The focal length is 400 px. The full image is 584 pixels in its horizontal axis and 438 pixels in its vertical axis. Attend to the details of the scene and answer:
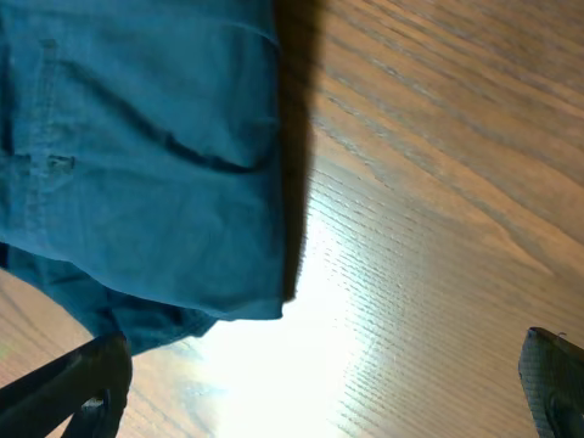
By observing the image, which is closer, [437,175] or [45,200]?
[437,175]

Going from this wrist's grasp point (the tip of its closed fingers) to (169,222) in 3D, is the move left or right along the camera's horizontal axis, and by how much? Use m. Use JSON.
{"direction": "left", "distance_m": 0.076}

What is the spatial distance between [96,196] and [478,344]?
246 millimetres

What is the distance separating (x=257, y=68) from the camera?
209 mm

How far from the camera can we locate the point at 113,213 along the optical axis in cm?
23.6

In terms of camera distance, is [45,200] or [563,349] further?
[45,200]

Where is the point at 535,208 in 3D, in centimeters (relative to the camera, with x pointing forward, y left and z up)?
(20.8, -13.6, 0.6)

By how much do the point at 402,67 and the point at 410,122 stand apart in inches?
1.19

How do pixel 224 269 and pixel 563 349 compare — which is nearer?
pixel 563 349

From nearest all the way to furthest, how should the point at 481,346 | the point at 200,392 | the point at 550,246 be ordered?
the point at 550,246
the point at 481,346
the point at 200,392

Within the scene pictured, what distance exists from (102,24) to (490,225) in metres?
0.25

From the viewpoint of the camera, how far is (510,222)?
0.21 m

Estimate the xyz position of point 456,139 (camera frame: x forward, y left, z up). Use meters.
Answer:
(0.214, -0.092, 0.045)

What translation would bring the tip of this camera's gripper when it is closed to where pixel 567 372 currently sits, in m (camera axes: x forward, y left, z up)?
(-0.023, -0.046, 0.005)

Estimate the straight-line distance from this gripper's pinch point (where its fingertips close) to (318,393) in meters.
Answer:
0.21

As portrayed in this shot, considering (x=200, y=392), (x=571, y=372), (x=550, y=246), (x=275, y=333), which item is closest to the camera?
(x=571, y=372)

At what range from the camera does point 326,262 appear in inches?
10.09

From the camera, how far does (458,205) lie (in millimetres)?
221

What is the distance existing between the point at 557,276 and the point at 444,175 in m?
0.09

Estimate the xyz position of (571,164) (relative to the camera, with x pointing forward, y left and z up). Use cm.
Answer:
(19.8, -14.9, 2.9)

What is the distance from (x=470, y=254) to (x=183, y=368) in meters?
0.23

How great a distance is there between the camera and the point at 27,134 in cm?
25.4

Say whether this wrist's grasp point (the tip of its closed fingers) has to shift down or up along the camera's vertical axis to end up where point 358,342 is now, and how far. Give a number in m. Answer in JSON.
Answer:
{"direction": "down", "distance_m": 0.049}

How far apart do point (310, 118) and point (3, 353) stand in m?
0.36

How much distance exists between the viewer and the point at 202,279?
0.23m

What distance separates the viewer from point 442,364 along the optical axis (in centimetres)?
24.7

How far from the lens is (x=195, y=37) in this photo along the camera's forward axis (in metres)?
0.21
